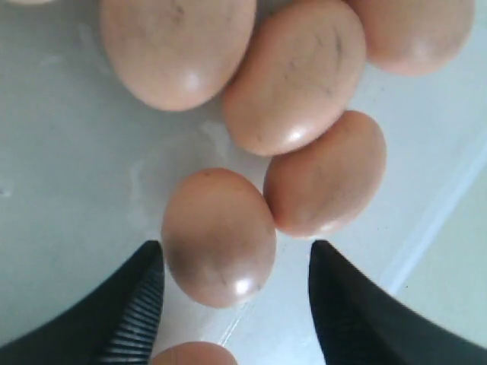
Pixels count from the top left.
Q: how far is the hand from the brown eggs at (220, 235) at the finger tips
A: The fingertips are 1.2 cm from the brown eggs at (220, 235).
